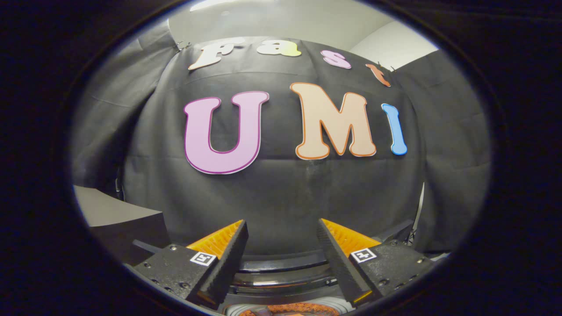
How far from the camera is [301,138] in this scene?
0.375m

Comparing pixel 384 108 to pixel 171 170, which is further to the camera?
pixel 384 108

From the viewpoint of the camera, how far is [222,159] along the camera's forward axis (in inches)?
13.40

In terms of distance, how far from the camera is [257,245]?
330 mm

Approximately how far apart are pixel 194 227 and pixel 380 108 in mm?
814

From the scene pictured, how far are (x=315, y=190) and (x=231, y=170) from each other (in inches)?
9.00

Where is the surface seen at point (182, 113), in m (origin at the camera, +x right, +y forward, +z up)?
(-0.320, 0.341, 0.183)

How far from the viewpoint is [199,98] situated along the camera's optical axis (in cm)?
34.2

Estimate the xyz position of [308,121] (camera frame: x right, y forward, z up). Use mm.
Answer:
(64, 382, 134)

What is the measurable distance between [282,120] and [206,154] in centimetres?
22.8

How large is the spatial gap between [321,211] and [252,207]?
19.0 centimetres

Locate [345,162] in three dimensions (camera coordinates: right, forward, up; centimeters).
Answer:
(17.8, 39.8, 0.4)

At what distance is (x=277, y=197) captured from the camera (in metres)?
0.355

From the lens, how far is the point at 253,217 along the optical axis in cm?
34.0

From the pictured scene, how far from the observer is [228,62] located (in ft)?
1.194

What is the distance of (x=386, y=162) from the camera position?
0.432 metres

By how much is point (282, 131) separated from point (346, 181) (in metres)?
0.245

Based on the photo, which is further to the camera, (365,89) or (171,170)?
(365,89)

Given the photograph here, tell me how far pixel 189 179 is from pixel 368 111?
24.91 inches

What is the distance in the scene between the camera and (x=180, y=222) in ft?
0.990
